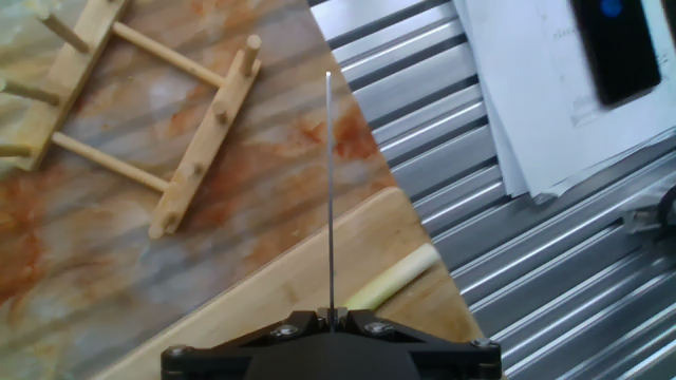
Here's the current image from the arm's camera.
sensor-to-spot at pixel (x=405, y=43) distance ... 17 inches
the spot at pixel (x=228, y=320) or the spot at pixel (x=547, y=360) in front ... the spot at pixel (x=228, y=320)
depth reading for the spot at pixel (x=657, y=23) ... 20 inches
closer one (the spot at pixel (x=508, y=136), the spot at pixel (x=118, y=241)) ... the spot at pixel (x=118, y=241)
